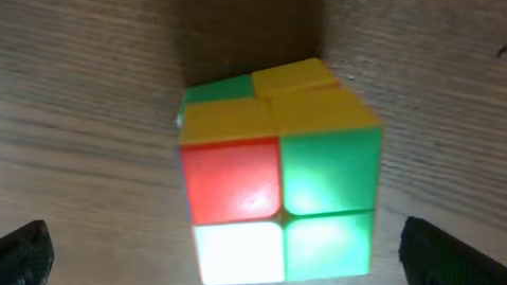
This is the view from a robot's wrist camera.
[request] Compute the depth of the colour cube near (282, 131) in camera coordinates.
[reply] Approx. 8.4 cm
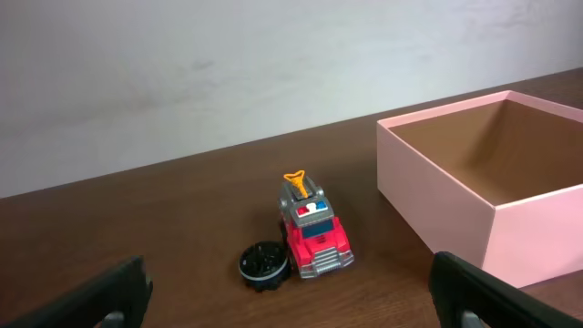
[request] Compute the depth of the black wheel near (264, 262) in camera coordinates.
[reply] Approx. 30.5 cm
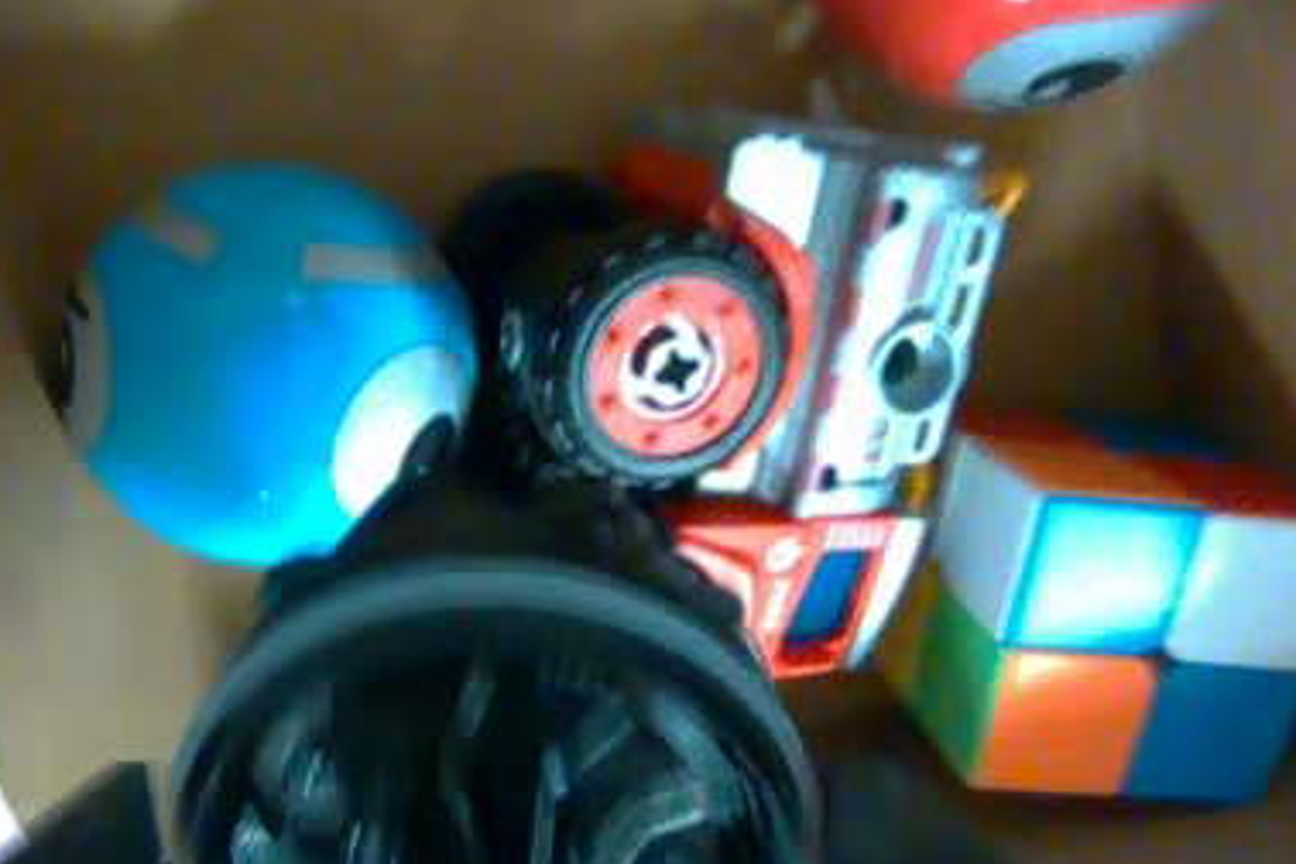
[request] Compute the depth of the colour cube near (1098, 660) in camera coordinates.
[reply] Approx. 16.1 cm
